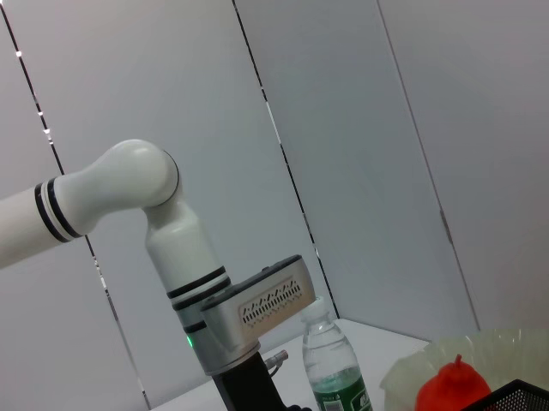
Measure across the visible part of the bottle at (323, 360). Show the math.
Physical size ~ 5.9 cm
Edge pixels: (304, 367), (353, 351)
Apparent size = sqrt((353 - 304)**2 + (367 - 351)**2) = 52 px
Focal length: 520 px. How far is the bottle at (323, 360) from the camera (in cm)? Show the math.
Depth = focal length * physical size / apparent size = 520 * 5.9 / 52 = 59.0 cm
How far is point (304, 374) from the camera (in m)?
0.856
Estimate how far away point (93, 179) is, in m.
0.453
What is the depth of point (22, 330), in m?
0.858
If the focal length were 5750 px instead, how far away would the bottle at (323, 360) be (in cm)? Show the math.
Depth = focal length * physical size / apparent size = 5750 * 5.9 / 52 = 652.4 cm
